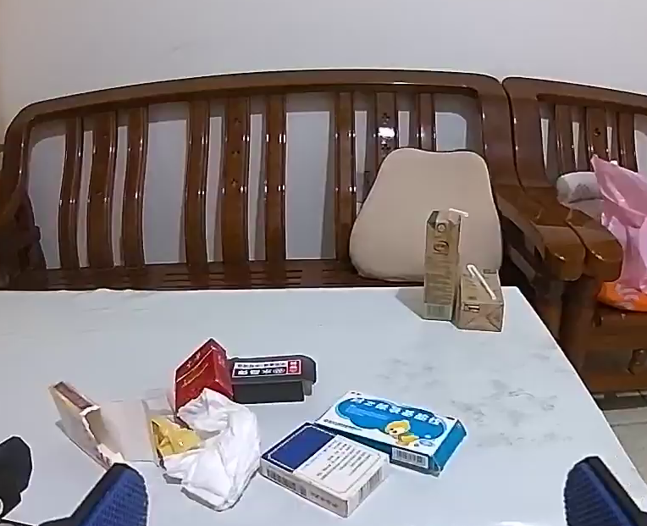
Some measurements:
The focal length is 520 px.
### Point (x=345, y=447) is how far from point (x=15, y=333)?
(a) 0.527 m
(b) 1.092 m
(a) 0.527 m

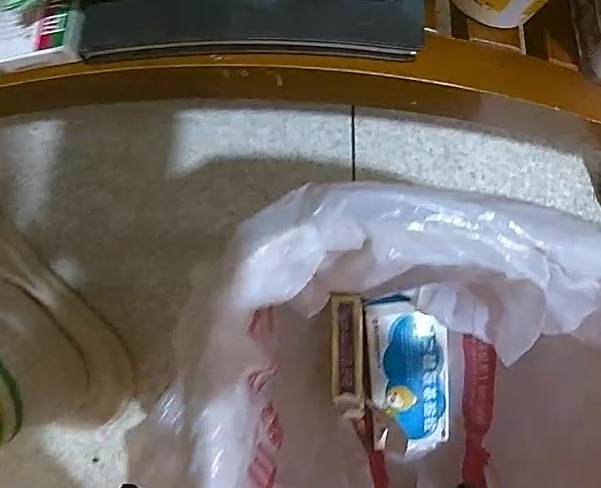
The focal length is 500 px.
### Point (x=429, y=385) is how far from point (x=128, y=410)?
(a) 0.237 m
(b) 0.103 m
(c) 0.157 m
(a) 0.237 m

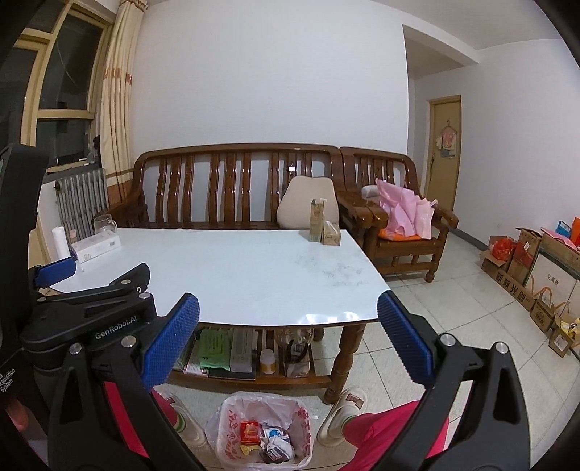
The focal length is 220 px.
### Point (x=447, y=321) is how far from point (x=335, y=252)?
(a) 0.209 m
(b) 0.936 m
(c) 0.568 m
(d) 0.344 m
(b) 0.936 m

